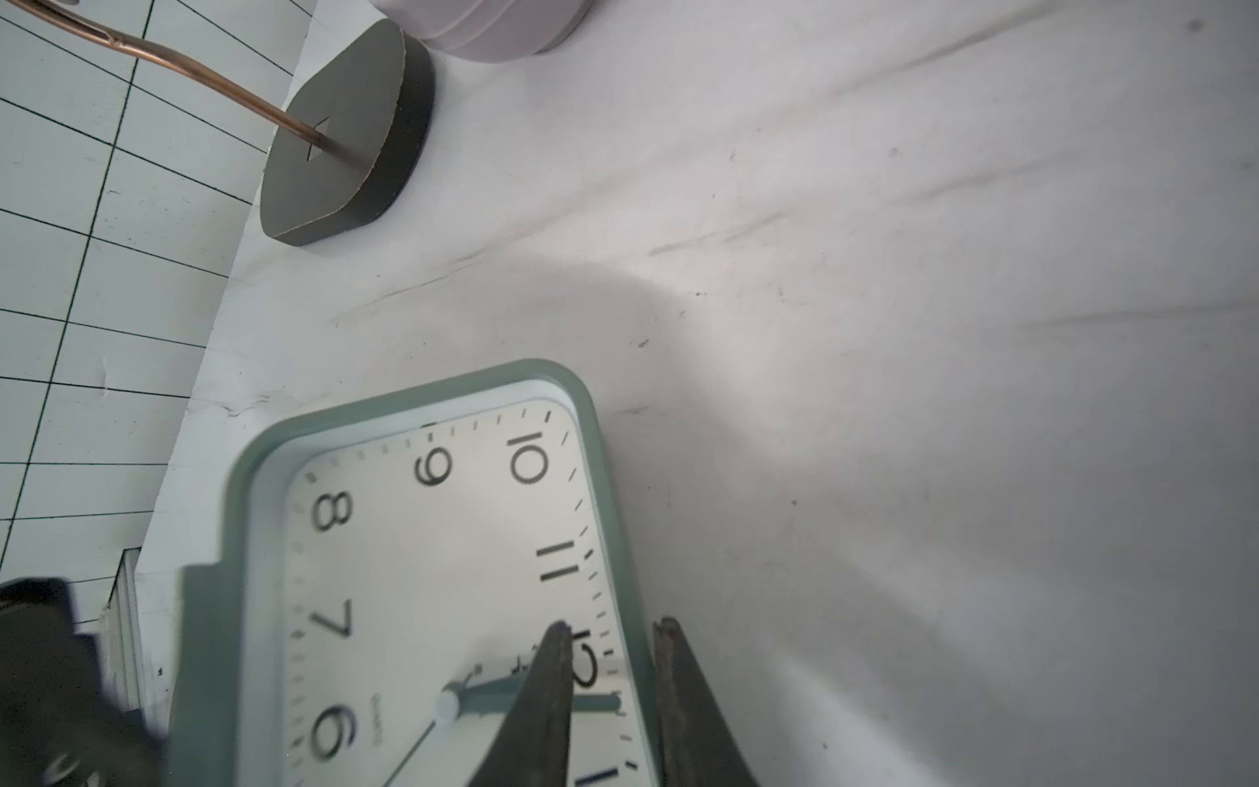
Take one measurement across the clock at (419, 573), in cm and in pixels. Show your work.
Physical span ≈ 10.6 cm
Edges: (185, 573), (631, 573)
Span in the image = 631 - 185 = 446 px
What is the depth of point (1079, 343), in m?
0.093
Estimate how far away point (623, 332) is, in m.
0.158
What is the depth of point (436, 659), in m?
0.106
